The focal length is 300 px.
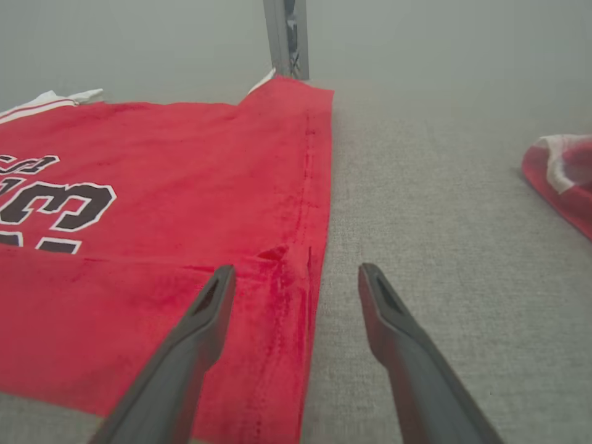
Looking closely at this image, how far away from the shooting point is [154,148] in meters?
0.236

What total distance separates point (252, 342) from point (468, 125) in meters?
0.231

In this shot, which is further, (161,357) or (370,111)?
(370,111)

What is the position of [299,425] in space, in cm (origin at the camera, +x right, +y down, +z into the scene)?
(0.1, 7.6, 10.7)

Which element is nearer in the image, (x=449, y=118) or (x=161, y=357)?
(x=161, y=357)

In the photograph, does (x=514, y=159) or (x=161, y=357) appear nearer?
(x=161, y=357)

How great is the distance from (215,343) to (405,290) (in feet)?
0.315

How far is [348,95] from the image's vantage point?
29.7 centimetres

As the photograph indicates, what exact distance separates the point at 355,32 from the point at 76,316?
619mm

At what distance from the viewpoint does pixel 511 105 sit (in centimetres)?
26.6

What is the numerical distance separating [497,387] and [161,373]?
123 mm

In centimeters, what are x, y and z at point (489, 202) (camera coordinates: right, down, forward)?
(11.3, -1.1, 18.0)

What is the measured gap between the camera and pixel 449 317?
133mm

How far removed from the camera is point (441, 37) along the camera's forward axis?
1.864 feet

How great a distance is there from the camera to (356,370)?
12.1cm

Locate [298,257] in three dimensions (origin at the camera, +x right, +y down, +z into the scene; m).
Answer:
(0.001, 0.017, 0.148)

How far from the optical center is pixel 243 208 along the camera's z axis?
181mm

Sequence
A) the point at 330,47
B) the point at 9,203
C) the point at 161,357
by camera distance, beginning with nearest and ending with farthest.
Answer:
the point at 161,357 → the point at 9,203 → the point at 330,47

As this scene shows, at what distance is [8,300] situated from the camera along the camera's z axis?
0.146 metres

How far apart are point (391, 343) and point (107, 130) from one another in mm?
286

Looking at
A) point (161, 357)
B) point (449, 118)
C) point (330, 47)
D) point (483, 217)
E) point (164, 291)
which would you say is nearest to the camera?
point (161, 357)

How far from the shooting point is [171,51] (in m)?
0.602

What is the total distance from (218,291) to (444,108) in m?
0.258
